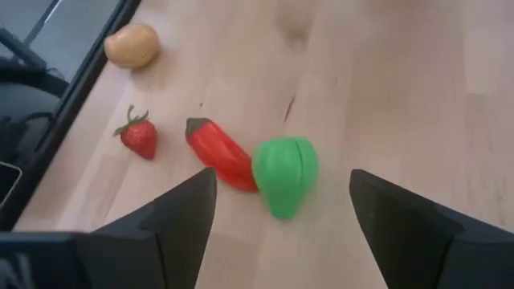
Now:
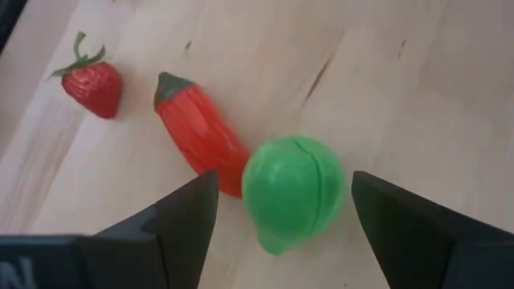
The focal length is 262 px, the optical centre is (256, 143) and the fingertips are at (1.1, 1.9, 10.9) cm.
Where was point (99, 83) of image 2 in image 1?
[146, 133]
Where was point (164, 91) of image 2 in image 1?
[192, 127]
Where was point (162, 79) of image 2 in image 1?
[189, 122]
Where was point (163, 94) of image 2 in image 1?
[191, 128]
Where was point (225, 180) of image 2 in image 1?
[241, 180]
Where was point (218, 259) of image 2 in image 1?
[244, 242]
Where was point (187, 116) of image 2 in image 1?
[209, 139]
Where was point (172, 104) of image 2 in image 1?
[198, 132]
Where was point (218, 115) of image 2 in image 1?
[229, 137]
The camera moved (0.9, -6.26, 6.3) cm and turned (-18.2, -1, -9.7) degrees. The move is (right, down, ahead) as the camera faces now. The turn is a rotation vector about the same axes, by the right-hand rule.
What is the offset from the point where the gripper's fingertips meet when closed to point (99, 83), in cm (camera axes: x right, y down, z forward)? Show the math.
Same point in image 1: (146, 133)
Lens distortion: small
With the camera's turn undone = (146, 133) rotated by (18.2, 1, 9.7) degrees = (154, 26)
Parallax in y = 26 - 83 = -57 px
Pixels from centre = 26 - 143 = -117 px
Depth = (focal length * move down - pixels from centre * move ahead) / parallax = (262 * (-6.26) - (-117) * 6.3) / (-57) = (-1640.12 - (-737.1)) / (-57) = -903.02 / (-57) = 15.8 cm
Right of the camera ~ -9.6 cm
Down from the camera ~ -3.7 cm
From the fingertips = (right, down, depth) - fingertips = (-9.6, -3.7, 15.8) - (1.1, 1.9, 10.9) = (-10.7, -5.6, 4.9) cm
Would the fingertips close on that exact spot? no
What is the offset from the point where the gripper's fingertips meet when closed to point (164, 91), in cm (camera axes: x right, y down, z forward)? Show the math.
Same point in image 1: (192, 127)
Lens distortion: small
With the camera's turn undone = (192, 127) rotated by (18.2, 1, 9.7) degrees = (203, 28)
Parallax in y = 28 - 91 = -63 px
Pixels from centre = 28 - 143 = -115 px
Depth = (focal length * move down - pixels from centre * move ahead) / parallax = (262 * (-6.26) - (-115) * 6.3) / (-63) = (-1640.12 - (-724.5)) / (-63) = -915.62 / (-63) = 14.5 cm
Right of the camera = (x - centre x) * depth / focal length = (164 - 256) * 14.5 / 262 = -5.1 cm
Down from the camera = (y - centre y) * depth / focal length = (91 - 143) * 14.5 / 262 = -2.9 cm
From the fingertips = (right, down, depth) - fingertips = (-5.1, -2.9, 14.5) - (1.1, 1.9, 10.9) = (-6.2, -4.8, 3.6) cm
Would the fingertips close on that exact spot? no
